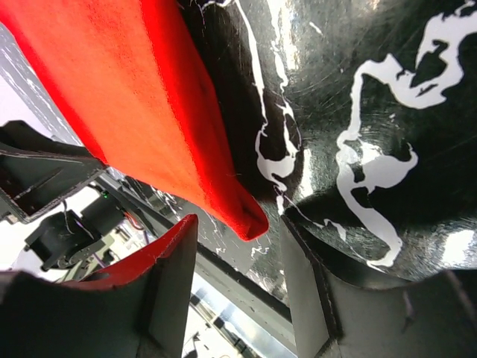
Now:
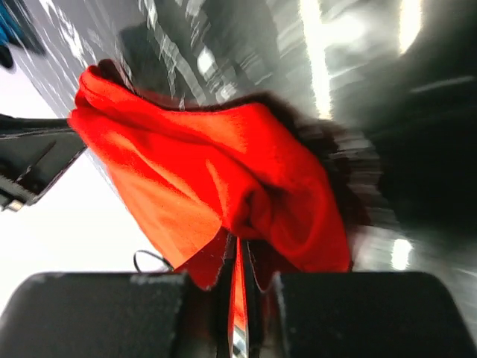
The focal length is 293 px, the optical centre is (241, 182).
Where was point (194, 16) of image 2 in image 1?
out of view
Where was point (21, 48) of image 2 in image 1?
out of view
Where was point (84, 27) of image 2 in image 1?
out of view
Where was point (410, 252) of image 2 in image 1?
moved
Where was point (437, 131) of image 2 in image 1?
moved
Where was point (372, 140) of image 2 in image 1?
moved
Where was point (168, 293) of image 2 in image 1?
on the gripper
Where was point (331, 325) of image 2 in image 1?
on the gripper
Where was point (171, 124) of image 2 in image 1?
out of view
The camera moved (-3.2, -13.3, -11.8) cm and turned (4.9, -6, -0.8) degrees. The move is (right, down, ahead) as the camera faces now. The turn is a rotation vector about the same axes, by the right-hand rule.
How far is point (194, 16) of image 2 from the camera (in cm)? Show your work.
Same point in image 1: out of view, so can't triangulate
Depth by eye ≈ 9.1 cm
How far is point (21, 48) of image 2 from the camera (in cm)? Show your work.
Same point in image 1: out of view, so can't triangulate
Depth by eye ≈ 39.6 cm
